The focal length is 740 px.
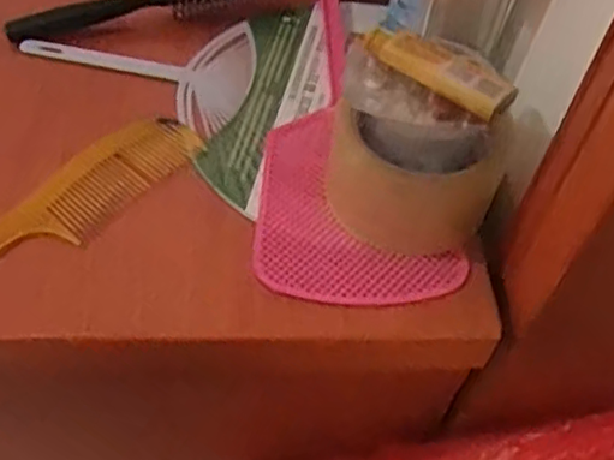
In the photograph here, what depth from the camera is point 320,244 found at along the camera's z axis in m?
0.43

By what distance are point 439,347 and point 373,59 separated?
0.517 feet

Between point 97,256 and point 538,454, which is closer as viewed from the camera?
point 97,256

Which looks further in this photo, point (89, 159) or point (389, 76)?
point (89, 159)

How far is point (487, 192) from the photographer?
42.1 cm

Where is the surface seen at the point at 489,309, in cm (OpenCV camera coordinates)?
(9.9, 4.3, 41.2)

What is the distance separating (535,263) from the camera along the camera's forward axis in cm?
38.9

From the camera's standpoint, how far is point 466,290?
417 millimetres

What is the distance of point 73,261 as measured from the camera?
40.7 centimetres

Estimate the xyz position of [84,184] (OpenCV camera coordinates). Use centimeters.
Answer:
(-13.6, -2.8, 44.4)

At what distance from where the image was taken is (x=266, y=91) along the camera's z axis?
50.2 cm

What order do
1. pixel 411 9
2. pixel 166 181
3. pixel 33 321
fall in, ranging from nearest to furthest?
pixel 33 321 → pixel 166 181 → pixel 411 9

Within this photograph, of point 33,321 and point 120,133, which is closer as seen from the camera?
point 33,321

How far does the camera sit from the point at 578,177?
346 mm

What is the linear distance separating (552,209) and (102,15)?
13.53 inches

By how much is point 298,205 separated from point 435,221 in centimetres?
8.0

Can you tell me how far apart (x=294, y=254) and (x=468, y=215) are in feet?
0.33

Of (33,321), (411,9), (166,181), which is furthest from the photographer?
(411,9)

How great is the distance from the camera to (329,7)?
1.807 feet

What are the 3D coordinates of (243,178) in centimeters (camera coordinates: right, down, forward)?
(-3.9, -3.2, 45.2)

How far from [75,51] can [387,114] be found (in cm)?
25.8

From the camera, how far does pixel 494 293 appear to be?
418 millimetres

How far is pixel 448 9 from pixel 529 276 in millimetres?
173
